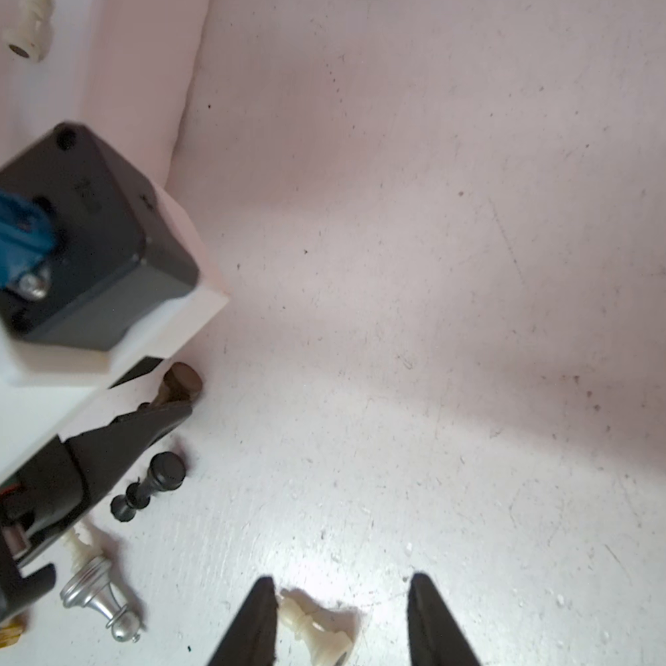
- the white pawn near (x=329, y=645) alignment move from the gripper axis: left: 0.8 cm; down: 10.6 cm
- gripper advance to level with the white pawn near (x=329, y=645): 5.5 cm
